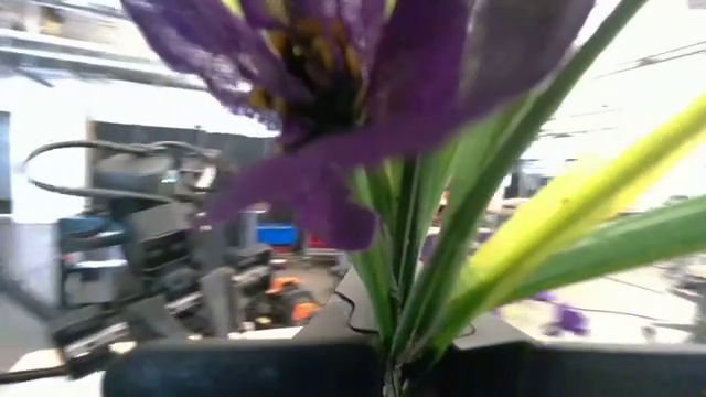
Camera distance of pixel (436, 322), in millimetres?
About 65 millimeters
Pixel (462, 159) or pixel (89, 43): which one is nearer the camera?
Pixel (462, 159)
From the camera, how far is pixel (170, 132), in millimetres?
About 4108 millimeters
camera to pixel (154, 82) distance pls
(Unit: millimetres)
About 4062 millimeters
